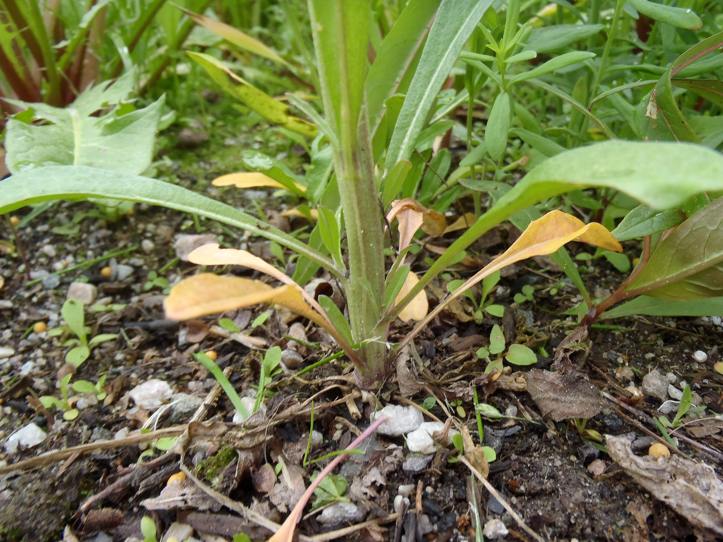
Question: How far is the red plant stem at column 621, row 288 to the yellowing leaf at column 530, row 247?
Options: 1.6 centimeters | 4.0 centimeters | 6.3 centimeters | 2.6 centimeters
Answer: 4.0 centimeters

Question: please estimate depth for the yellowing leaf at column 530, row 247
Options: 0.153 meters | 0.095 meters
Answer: 0.153 meters

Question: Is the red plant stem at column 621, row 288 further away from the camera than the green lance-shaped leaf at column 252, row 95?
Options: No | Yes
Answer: No

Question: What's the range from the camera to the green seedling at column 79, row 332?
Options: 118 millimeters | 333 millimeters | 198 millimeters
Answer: 198 millimeters

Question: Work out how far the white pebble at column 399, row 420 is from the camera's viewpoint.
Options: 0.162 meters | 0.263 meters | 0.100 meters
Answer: 0.162 meters

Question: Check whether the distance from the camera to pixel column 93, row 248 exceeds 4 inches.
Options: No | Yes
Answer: Yes

